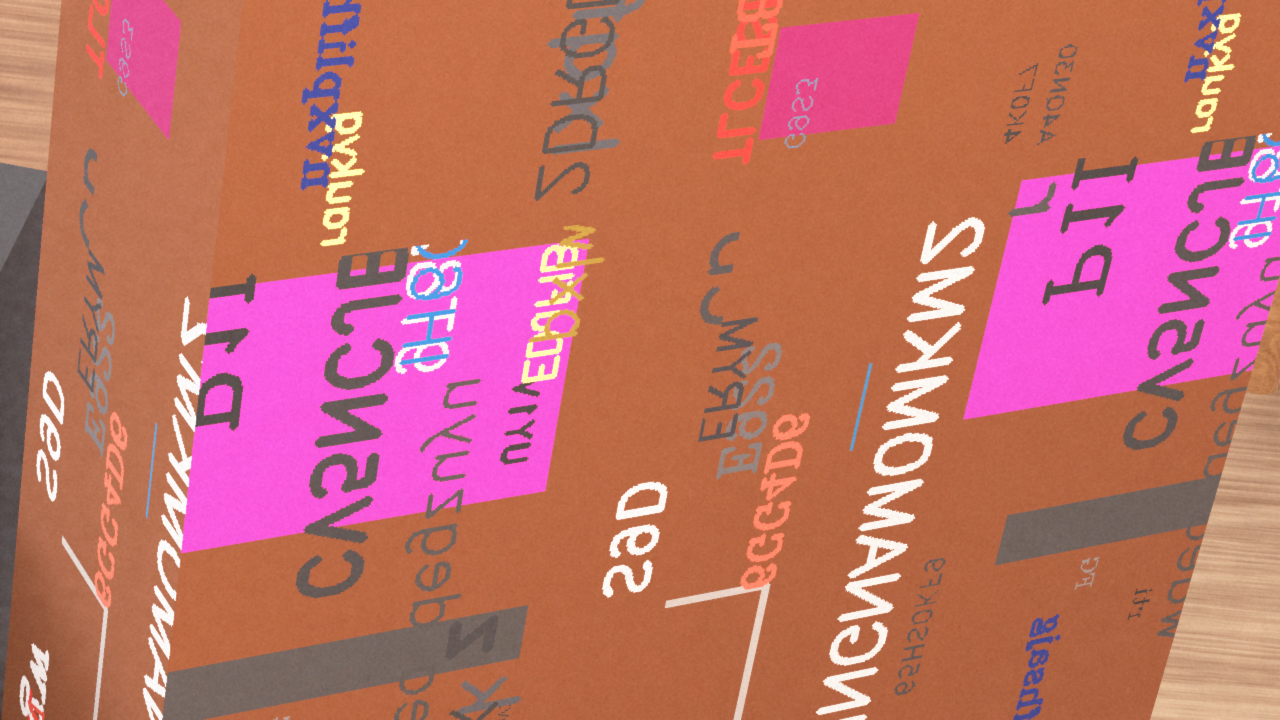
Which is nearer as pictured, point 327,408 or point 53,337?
point 327,408

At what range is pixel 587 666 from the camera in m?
0.538

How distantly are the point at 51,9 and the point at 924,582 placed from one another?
16.99 inches

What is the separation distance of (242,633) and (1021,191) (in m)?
0.129

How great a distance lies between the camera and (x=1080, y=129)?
52.7 centimetres

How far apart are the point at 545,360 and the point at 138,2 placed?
7.5 centimetres

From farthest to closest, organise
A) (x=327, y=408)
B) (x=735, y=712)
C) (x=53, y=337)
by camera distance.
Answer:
(x=735, y=712), (x=53, y=337), (x=327, y=408)

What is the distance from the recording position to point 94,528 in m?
0.517

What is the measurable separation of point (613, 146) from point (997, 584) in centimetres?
12.3

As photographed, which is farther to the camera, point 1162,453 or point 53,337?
point 1162,453

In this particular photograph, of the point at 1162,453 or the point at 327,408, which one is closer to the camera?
the point at 327,408

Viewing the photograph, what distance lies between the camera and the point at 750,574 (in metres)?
0.545

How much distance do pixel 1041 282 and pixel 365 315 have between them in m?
0.113

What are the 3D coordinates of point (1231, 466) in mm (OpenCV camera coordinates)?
(326, 59, 2013)

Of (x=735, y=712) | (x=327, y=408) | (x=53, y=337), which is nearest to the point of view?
(x=327, y=408)

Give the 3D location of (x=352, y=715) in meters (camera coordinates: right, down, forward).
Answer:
(-0.041, 0.051, 0.521)

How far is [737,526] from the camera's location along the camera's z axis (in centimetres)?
53.8

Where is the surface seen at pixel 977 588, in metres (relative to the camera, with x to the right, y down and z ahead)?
(0.053, 0.036, 0.572)

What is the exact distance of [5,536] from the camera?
64.7 cm

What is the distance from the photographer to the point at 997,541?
0.568 m

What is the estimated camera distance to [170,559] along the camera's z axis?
49.2cm

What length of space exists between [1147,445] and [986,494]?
0.098 ft

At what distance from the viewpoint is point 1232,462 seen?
6.617 feet
